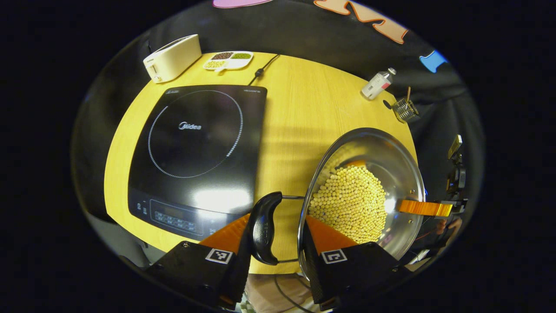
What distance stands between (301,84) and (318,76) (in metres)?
0.099

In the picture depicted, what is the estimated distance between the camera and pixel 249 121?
20.5 centimetres

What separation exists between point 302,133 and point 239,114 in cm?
13.4

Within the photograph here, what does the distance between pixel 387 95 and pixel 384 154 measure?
1.744 feet

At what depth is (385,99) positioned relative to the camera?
0.416 meters

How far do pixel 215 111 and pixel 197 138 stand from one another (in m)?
0.058

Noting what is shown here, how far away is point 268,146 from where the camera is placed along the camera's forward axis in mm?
254

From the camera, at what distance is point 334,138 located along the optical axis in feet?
0.939

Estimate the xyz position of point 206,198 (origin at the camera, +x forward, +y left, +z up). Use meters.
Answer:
(0.162, 0.096, -0.060)

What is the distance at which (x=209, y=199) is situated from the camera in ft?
0.532

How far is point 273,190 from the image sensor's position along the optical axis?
22.9 cm

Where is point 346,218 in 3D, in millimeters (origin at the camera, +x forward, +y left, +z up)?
(182, -109, -108)

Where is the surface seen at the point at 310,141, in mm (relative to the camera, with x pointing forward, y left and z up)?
(273, -66, 41)

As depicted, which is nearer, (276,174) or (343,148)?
(343,148)

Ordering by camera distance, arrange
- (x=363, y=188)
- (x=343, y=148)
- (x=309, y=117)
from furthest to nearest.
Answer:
(x=309, y=117) > (x=363, y=188) > (x=343, y=148)

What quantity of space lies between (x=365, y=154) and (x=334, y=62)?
1.495 feet

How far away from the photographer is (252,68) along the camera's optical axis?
0.322 meters

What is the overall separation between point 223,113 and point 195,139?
0.209ft

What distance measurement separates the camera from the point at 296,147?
0.263 metres

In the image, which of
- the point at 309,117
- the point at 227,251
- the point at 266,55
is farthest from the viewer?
the point at 266,55

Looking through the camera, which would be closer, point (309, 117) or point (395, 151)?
point (395, 151)

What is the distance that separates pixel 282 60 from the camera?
1.182ft

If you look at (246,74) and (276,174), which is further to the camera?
(246,74)
